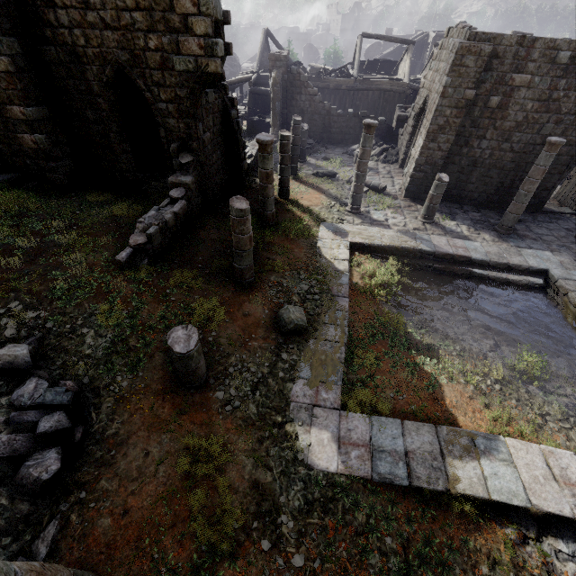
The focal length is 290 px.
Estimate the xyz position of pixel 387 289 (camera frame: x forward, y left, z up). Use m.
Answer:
(9.82, -3.39, -0.05)

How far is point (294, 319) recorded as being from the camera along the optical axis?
7.57 m

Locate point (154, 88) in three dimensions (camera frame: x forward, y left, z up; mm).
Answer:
(8852, 4108, 6127)

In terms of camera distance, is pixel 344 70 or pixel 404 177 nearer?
pixel 404 177

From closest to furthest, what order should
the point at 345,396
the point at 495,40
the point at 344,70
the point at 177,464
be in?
the point at 177,464 → the point at 345,396 → the point at 495,40 → the point at 344,70

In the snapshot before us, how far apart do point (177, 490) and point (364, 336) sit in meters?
5.77

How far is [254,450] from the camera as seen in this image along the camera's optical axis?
5.63 metres

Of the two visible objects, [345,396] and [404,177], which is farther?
[404,177]

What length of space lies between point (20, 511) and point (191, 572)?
2.67 meters

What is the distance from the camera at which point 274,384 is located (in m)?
6.71

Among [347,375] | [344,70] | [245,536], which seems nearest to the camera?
[245,536]

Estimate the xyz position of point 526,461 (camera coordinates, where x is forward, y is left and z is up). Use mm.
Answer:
(5641, -4680, -3393)

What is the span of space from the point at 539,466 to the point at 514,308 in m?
5.90

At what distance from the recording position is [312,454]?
5727 mm

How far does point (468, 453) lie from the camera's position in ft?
18.8

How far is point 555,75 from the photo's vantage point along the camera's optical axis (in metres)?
11.8

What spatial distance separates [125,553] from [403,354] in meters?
7.10

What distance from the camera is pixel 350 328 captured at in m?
8.47

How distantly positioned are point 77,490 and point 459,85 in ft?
57.7

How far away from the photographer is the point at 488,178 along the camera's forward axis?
1465 cm

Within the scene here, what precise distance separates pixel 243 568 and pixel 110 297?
6.04 metres

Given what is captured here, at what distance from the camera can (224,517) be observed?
15.3ft

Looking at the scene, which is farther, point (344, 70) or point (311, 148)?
point (344, 70)
